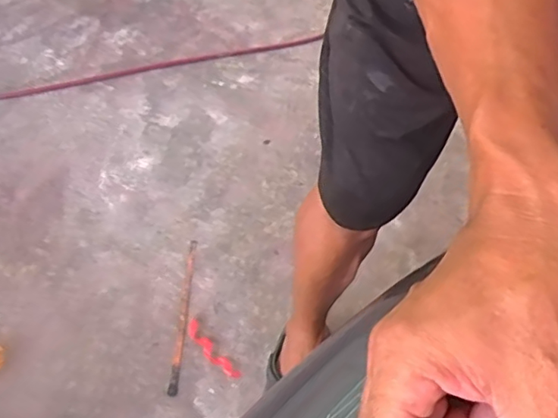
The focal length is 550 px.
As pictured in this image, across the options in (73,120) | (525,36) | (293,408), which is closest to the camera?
(525,36)

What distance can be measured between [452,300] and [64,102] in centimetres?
142.5

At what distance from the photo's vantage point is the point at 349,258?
70.1 cm

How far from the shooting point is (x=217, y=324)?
3.401 ft

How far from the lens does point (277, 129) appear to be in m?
1.337

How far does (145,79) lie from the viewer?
1.488 meters

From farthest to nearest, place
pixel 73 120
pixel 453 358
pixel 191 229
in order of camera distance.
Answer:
1. pixel 73 120
2. pixel 191 229
3. pixel 453 358

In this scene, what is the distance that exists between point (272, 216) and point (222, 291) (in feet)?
0.679

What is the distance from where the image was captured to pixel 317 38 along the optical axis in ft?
5.003

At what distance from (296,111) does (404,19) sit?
2.979 ft

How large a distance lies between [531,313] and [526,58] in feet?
0.383

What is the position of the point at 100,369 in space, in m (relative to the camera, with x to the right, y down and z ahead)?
(-0.331, 0.296, 1.019)

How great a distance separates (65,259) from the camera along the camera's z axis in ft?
3.740

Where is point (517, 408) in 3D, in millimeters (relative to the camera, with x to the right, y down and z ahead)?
(90, 75, 209)

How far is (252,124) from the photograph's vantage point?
135.2 centimetres

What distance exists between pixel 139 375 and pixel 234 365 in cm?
17.5

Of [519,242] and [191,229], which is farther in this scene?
[191,229]

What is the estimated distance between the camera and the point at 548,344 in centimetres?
20.7

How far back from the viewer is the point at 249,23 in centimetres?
163.8

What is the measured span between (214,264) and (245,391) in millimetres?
273

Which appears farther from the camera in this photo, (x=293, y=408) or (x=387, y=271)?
(x=387, y=271)

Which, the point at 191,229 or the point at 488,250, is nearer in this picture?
the point at 488,250

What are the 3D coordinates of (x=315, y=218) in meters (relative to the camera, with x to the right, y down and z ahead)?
(0.043, 0.012, 0.663)
